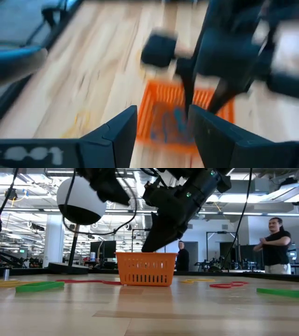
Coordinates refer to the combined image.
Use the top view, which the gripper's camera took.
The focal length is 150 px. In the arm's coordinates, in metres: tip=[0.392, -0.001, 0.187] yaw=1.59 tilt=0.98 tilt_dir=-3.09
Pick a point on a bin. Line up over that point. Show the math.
Bin: pixel (160, 101)
Going straight down, the gripper lands at: (163, 160)
Gap right in the picture: about 0.000 m
Gap up in the picture: about 0.113 m
Picture right, in the arm's axes = (cos(yaw), sin(yaw)) = (cos(1.59), sin(1.59)) = (-0.019, 1.000)
Picture up, in the arm's axes = (-sin(yaw), cos(yaw)) = (-1.000, -0.019)
Move = gap right * picture right + gap up * picture up = 0.000 * (-0.019, 1.000) + 0.113 * (-1.000, -0.019) = (-0.113, -0.002) m
Goal = tip + move = (0.392, -0.001) + (-0.113, -0.002) = (0.279, -0.003) m
Length of the move = sqrt((-0.113)^2 + (-0.002)^2) = 0.113 m
Lined up before the move (within 0.02 m)? 0.113 >= 0.02, so no
